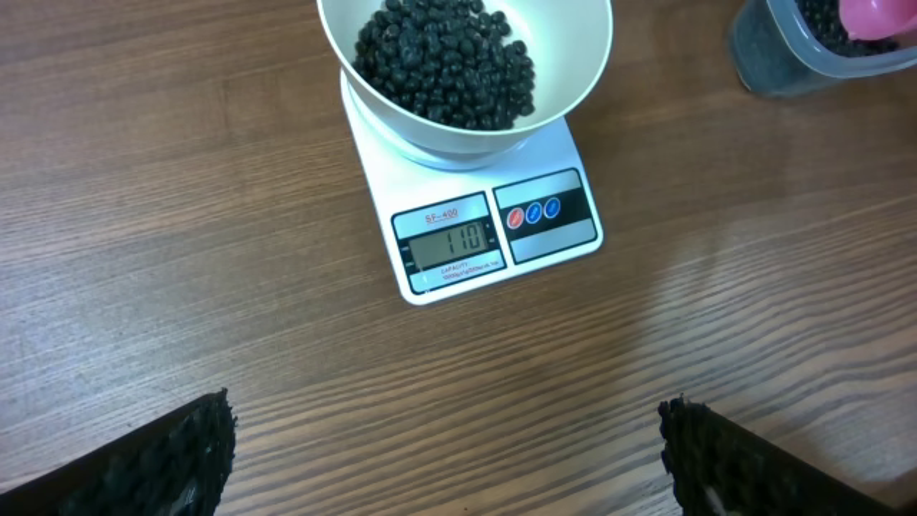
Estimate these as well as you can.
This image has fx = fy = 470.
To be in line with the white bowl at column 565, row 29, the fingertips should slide 6.9 cm right.
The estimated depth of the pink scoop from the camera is 34.3 cm.
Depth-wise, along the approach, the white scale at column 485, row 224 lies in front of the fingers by 22.5 cm.
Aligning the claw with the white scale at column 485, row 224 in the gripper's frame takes 1.7 cm right and 4.7 cm down.
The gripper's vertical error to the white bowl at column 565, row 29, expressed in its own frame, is 7.4 cm up.
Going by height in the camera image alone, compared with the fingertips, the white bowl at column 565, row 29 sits higher.
